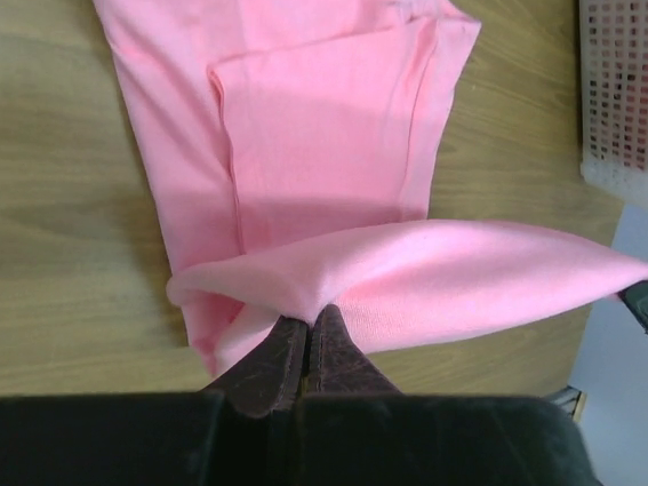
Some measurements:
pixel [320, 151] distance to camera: 12 inches
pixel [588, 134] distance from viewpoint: 20 inches
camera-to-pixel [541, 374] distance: 25 inches
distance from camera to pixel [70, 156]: 9 inches
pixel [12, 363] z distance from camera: 9 inches
